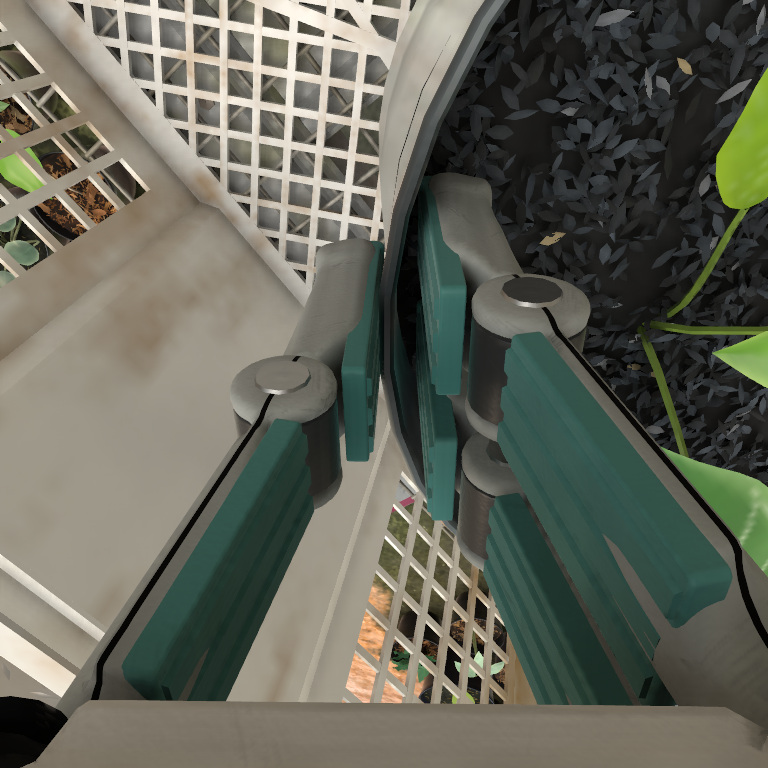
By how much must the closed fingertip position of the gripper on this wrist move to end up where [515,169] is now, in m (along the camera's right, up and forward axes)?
(0.024, 0.031, 0.010)

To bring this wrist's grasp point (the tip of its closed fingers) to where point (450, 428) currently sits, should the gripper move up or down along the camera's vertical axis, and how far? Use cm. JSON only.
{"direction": "down", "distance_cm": 1.9}

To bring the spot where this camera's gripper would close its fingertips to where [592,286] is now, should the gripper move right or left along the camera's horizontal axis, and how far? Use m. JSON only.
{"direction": "right", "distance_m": 0.045}

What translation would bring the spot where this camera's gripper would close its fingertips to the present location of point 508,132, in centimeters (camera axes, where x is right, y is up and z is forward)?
(2.0, 3.5, 0.1)

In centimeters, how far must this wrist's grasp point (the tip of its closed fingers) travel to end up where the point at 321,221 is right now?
18.1

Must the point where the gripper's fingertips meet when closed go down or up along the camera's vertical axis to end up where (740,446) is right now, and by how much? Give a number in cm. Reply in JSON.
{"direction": "down", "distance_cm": 3.0}

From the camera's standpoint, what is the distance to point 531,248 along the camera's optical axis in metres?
0.15

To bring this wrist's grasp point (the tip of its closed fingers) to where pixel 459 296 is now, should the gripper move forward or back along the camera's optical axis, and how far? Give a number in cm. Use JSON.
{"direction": "back", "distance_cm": 3.8}

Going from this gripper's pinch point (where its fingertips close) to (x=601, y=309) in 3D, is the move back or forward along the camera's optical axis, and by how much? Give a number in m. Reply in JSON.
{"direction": "forward", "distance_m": 0.035}

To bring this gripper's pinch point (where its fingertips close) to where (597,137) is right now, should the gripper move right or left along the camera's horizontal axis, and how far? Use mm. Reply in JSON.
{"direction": "right", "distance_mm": 38}

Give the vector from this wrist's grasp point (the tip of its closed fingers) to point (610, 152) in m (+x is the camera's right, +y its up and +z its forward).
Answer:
(0.042, 0.034, 0.007)

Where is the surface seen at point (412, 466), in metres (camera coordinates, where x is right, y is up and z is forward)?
(0.006, -0.017, 0.139)

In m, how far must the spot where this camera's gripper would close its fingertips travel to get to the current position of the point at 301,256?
0.19

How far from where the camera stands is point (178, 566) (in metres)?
0.07

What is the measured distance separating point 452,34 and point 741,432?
13.8 centimetres

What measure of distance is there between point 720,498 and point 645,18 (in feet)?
0.29

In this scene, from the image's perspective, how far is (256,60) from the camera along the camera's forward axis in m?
0.26

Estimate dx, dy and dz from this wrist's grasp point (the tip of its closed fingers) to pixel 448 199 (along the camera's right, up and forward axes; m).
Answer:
(0.008, 0.019, -0.013)

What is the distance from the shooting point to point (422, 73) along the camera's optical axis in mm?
138

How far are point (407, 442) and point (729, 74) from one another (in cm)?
9.9
